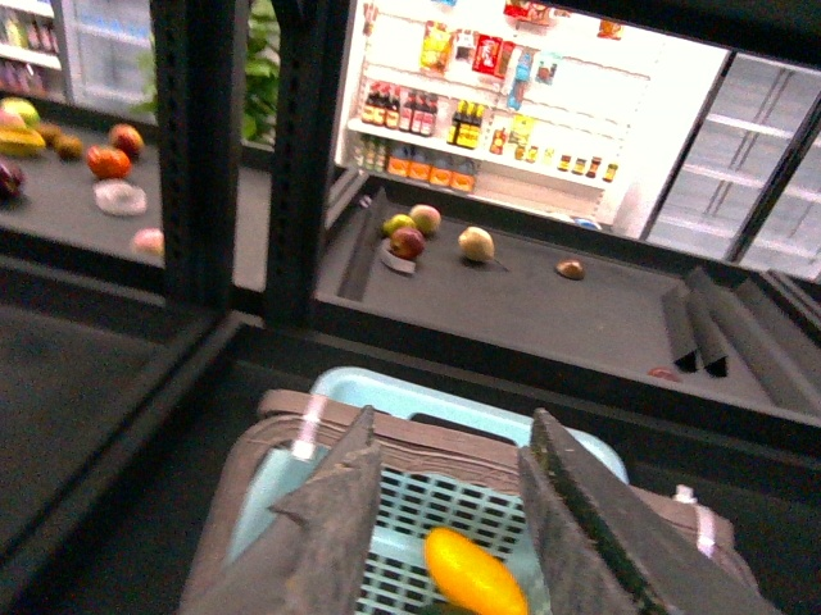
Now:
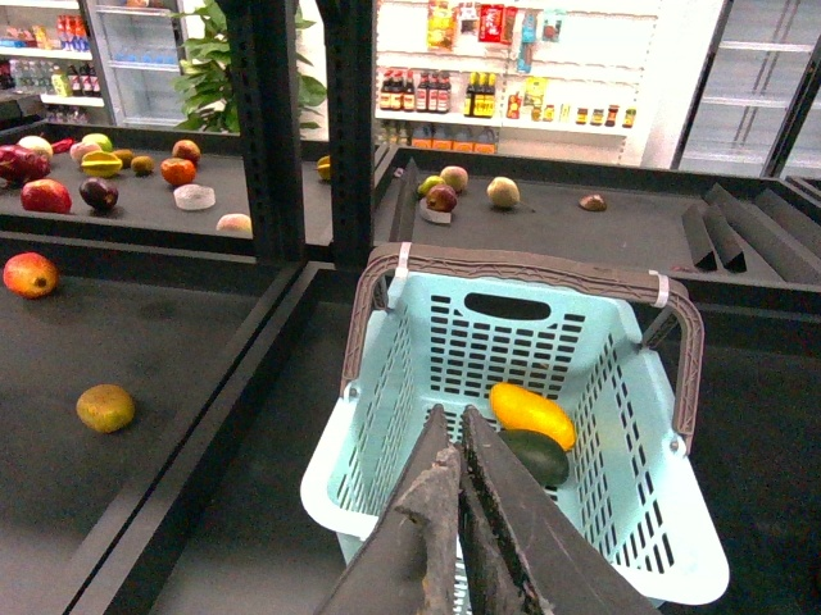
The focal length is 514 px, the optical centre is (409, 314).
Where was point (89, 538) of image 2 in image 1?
out of view
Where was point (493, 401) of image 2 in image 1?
[428, 551]
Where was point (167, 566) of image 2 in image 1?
out of view
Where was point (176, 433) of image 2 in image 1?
out of view
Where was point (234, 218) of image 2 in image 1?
[154, 237]
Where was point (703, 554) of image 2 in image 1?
out of view
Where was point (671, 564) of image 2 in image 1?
out of view
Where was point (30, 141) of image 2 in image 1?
out of view
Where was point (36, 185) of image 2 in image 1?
out of view
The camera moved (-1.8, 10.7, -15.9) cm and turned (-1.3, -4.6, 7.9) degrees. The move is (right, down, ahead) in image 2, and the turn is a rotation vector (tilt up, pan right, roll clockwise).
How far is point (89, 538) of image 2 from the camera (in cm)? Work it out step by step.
In image 1: out of view, so can't triangulate
Depth ≈ 47.1 cm
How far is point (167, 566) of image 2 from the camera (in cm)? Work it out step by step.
In image 1: out of view, so can't triangulate
Depth ≈ 50.2 cm
